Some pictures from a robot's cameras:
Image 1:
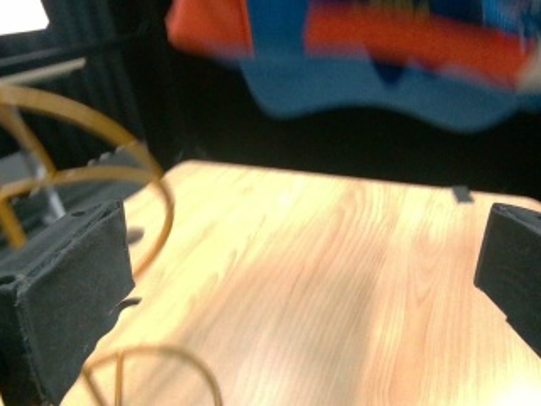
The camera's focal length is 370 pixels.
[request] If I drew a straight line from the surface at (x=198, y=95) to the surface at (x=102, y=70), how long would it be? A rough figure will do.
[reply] Somewhere around 1.1m.
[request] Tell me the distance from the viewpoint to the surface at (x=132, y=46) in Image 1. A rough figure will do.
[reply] That's 1.4m.
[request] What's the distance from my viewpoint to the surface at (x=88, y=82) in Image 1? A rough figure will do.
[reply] About 2.2m.
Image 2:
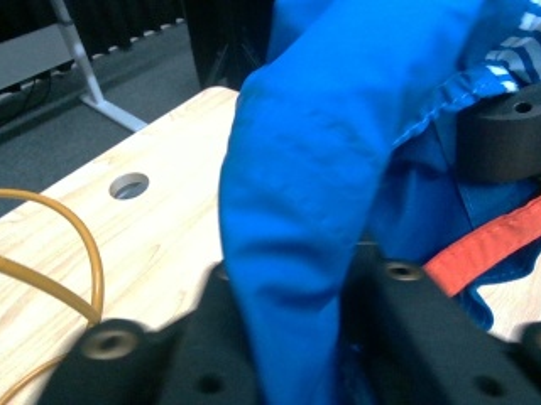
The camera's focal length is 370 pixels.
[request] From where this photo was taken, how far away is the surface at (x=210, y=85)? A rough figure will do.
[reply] It's roughly 1.6m from the lens.
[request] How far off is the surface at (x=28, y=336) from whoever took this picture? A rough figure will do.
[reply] About 0.3m from the camera.
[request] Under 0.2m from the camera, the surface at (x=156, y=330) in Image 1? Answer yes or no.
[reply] no
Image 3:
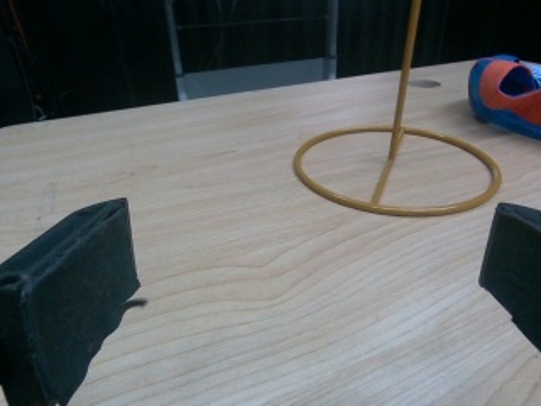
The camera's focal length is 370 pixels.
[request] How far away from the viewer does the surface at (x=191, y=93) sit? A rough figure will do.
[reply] 1.7m.
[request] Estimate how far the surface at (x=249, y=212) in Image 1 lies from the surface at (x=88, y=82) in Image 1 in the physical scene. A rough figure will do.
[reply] Around 2.2m, point to point.
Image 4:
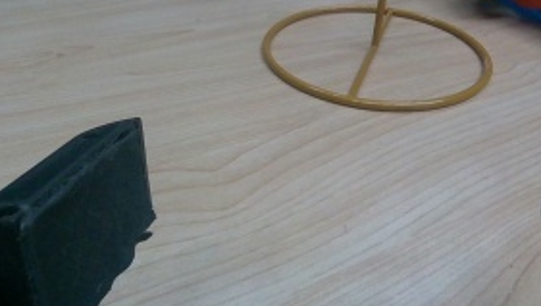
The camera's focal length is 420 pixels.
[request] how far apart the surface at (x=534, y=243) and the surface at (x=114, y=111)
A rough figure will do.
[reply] I'd say 0.2m.
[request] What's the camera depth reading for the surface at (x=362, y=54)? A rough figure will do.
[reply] The depth is 0.3m.
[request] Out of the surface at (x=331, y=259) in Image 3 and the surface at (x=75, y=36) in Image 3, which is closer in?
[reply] Looks like the surface at (x=331, y=259) in Image 3.
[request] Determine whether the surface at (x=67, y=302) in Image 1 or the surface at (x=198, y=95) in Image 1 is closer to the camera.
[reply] The surface at (x=67, y=302) in Image 1, it seems.
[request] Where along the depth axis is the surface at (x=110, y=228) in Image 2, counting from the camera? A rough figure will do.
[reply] 0.4m from the camera.
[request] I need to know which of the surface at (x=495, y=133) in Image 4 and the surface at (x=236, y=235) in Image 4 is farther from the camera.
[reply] The surface at (x=495, y=133) in Image 4 sits farther back.
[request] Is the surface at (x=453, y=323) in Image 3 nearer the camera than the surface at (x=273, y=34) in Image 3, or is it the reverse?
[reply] The surface at (x=453, y=323) in Image 3 is nearer the lens.
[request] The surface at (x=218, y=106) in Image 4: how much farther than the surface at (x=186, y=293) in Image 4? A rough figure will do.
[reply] Close to 0.1m.
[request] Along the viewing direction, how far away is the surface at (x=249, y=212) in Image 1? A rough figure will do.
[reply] Close to 0.5m.
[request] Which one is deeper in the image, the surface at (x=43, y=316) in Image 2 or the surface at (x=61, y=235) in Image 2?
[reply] The surface at (x=61, y=235) in Image 2, by depth.
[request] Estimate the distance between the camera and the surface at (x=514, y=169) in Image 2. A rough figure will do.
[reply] That's 0.1m.
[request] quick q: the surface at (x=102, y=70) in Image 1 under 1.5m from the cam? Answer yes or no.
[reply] no
